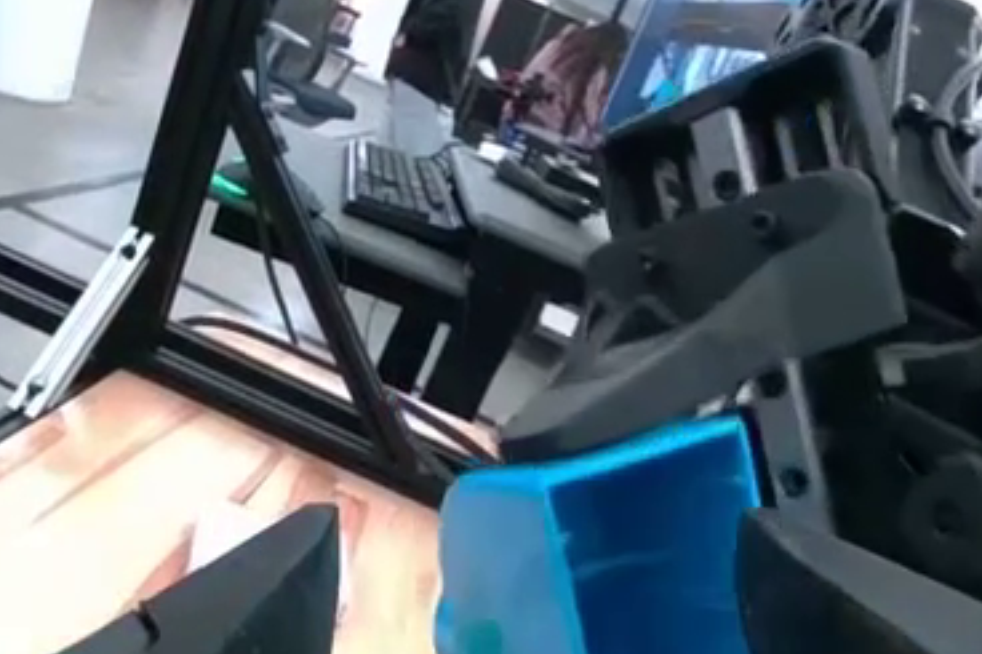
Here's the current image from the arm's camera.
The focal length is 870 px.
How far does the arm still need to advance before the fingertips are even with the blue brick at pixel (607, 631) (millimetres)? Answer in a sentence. The approach-axis offset between the TCP and the blue brick at pixel (607, 631) is 18 millimeters.
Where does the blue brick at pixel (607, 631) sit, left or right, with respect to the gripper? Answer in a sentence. Relative to the end effector, the blue brick at pixel (607, 631) falls on the right.
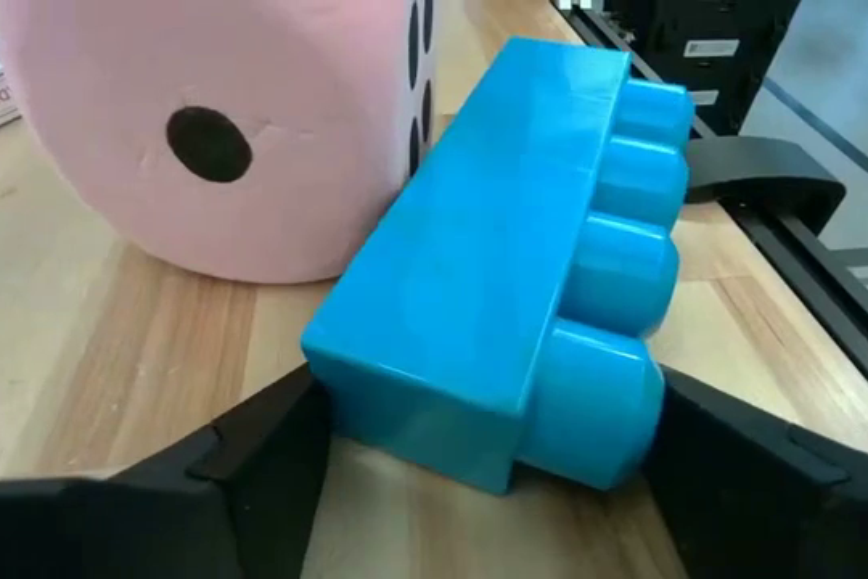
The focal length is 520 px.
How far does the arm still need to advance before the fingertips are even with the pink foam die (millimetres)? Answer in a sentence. The approach-axis offset between the TCP and the pink foam die is 7 millimeters.
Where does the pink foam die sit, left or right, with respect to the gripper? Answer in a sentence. Relative to the end effector, the pink foam die falls on the left.
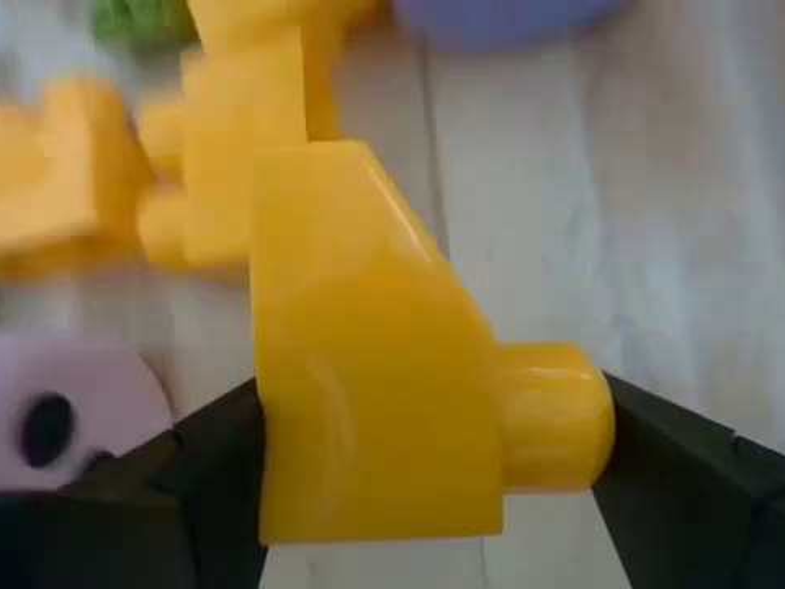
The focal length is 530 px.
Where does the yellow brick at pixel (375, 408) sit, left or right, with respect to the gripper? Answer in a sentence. Relative to the end effector, the yellow brick at pixel (375, 408) falls on the left.
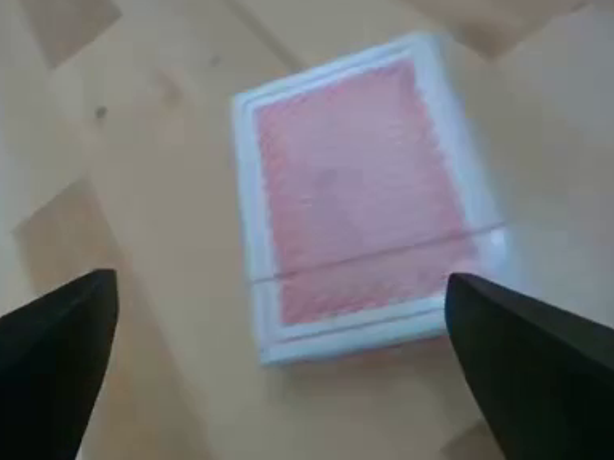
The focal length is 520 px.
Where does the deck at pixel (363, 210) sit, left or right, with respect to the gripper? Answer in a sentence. Relative to the end effector, the deck at pixel (363, 210) falls on the right.
